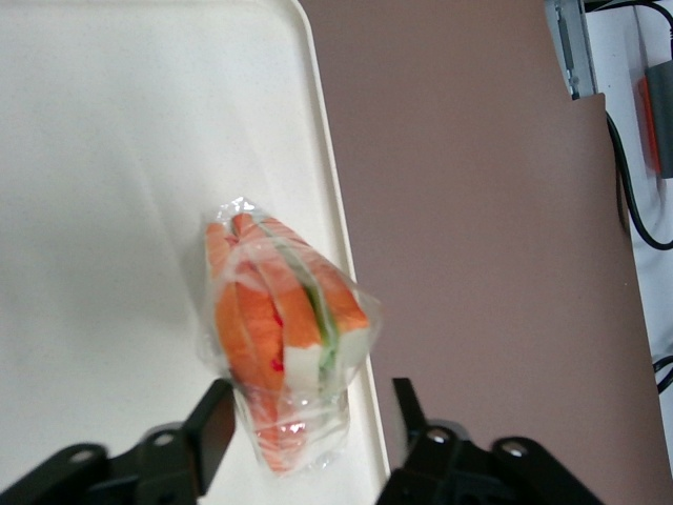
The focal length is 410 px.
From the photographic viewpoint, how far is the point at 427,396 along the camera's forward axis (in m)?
0.28

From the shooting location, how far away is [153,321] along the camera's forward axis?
0.22 meters

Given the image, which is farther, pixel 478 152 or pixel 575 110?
pixel 575 110

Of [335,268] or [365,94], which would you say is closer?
[335,268]

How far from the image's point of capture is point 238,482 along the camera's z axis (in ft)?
0.78

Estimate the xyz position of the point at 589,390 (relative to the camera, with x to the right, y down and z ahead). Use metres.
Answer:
(0.207, 0.115, 0.334)

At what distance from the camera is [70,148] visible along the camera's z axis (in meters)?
0.20

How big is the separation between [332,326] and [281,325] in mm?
18

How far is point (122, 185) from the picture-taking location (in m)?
0.21

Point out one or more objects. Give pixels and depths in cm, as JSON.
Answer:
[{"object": "tray", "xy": [116, 158], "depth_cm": 21.0}]

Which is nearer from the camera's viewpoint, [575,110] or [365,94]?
[365,94]

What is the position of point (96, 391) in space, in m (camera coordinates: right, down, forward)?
(-0.129, 0.073, 0.211)

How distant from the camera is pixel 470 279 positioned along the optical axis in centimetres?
28.9

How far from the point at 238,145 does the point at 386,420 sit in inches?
7.81

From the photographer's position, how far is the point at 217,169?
0.746 feet

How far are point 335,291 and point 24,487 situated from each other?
0.10 metres

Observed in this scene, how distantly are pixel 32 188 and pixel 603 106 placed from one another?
0.40 m

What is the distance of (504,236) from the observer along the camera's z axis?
0.975 feet
